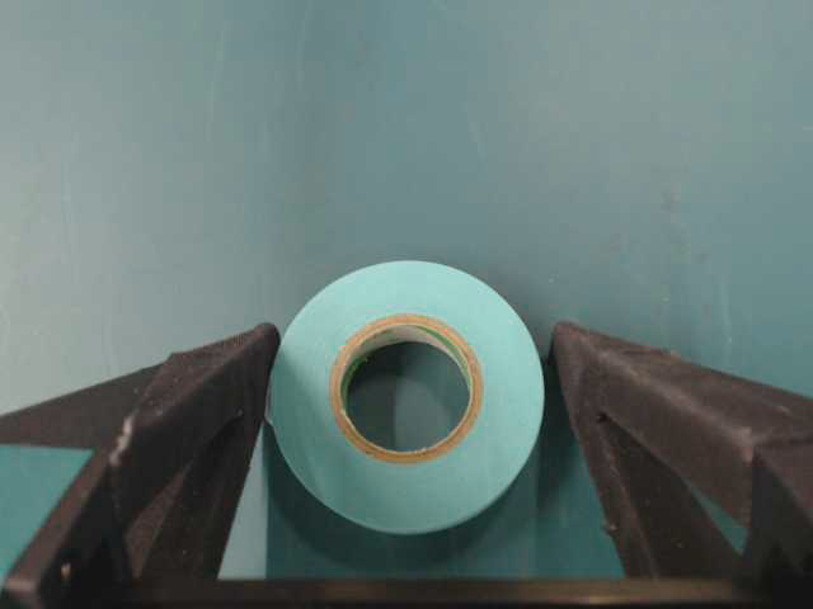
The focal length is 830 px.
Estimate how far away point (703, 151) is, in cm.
18.5
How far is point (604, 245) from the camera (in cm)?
17.9
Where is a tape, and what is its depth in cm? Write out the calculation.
Position in the image: (427, 489)
Opposite edges: (284, 338), (529, 453)
Span in the image = √((529 − 284)² + (453 − 338)²) = 271 px
Actual span ≈ 5.3 cm
Depth = focal length × actual span / span in the image = 830 × 5.3 / 271 = 16.2 cm
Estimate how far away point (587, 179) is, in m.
0.18
